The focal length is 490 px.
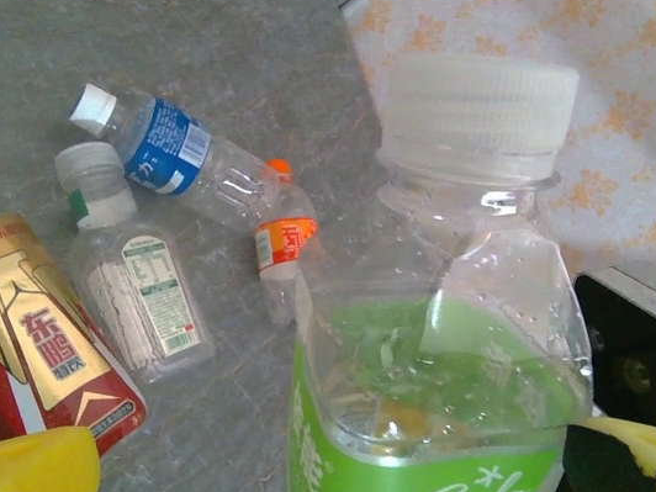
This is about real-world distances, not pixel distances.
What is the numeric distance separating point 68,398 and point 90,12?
0.318 m

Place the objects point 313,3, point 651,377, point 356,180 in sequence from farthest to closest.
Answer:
point 313,3
point 356,180
point 651,377

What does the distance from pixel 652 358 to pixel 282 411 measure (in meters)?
0.341

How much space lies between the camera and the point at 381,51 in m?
0.741

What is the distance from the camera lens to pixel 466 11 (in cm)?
65.3

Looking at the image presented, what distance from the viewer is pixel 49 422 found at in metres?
0.234

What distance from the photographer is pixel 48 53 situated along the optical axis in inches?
14.25

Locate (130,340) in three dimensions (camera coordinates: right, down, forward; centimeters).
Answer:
(-11.9, 5.7, 29.0)

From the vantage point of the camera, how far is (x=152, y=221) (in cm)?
38.4

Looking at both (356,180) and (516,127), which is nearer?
(516,127)

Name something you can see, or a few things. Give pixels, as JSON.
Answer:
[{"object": "green soda water bottle", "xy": [433, 369]}]

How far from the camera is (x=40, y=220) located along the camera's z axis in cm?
32.2

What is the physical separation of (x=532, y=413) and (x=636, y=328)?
6.7 cm

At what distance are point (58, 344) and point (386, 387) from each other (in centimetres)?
22.5

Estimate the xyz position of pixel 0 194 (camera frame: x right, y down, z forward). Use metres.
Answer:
(-0.210, -0.033, 0.309)

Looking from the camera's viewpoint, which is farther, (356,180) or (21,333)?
(356,180)

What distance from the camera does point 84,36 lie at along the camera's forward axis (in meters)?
0.389

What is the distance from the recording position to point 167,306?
0.305 m
